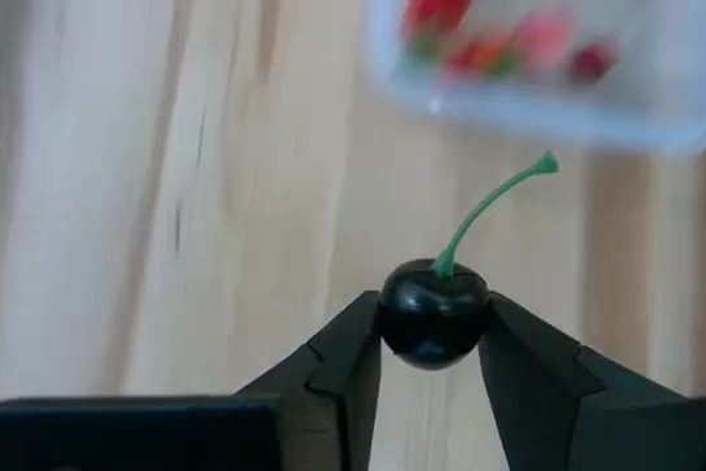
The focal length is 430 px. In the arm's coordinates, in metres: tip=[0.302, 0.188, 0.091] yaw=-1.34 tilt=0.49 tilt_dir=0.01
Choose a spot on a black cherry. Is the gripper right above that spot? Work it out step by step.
Black cherry: pixel (432, 312)
Where the gripper would land: (437, 313)
Offset right in the picture: about -0.005 m
Offset up in the picture: about 0.001 m
Picture right, in the arm's axes = (cos(yaw), sin(yaw)) = (cos(-1.34), sin(-1.34)) = (0.229, -0.973)
Picture up, in the arm's axes = (-sin(yaw), cos(yaw)) = (0.973, 0.229)
Move = offset right * picture right + offset up * picture up = -0.005 * (0.229, -0.973) + 0.001 * (0.973, 0.229) = (0.000, 0.005) m
New position = tip + move = (0.302, 0.188) + (0.000, 0.005) = (0.302, 0.193) m
Length of the move = sqrt(0.000^2 + 0.005^2) = 0.005 m
Lined up (within 0.02 m)? 0.005 < 0.02, so yes
